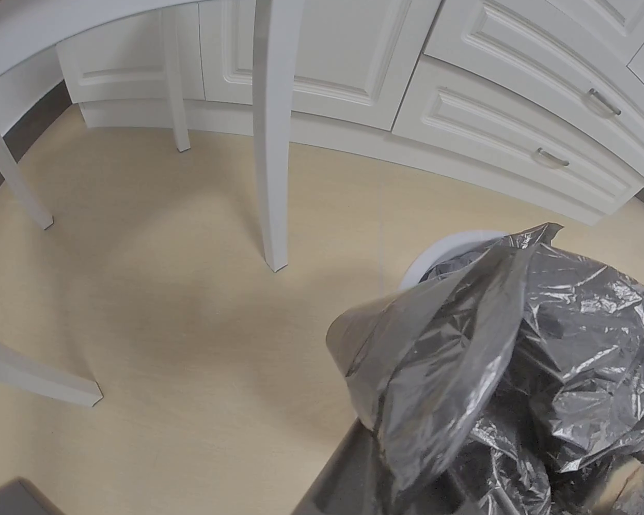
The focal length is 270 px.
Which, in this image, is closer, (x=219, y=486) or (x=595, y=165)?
(x=219, y=486)

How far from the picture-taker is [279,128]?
9.05 inches

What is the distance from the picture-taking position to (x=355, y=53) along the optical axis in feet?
1.361

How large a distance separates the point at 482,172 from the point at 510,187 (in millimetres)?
108

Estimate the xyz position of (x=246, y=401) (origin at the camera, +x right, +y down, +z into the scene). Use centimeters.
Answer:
(-10.3, 17.9, 31.8)

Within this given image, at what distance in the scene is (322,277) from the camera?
0.425m

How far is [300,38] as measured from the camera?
404 mm

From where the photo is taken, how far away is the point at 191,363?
1.102 feet

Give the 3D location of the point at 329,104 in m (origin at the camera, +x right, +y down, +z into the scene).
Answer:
(0.005, -0.309, 0.507)

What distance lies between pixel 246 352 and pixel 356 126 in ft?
1.588

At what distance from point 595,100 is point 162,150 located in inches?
36.84

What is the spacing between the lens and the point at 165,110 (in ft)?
1.841

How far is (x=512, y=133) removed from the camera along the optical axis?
464mm

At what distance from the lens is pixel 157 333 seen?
0.352 meters

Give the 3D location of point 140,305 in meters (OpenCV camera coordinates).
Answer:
(-0.273, 0.066, 0.371)

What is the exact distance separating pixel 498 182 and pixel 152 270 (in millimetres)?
780

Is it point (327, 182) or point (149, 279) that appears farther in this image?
point (327, 182)

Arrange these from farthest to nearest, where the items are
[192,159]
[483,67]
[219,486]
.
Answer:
[192,159] > [483,67] > [219,486]

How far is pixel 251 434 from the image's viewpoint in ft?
0.970

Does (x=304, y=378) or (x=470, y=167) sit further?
(x=470, y=167)

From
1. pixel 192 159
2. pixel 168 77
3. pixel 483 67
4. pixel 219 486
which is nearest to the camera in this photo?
pixel 219 486

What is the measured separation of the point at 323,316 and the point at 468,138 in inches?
19.26

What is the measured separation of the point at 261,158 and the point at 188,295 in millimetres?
241
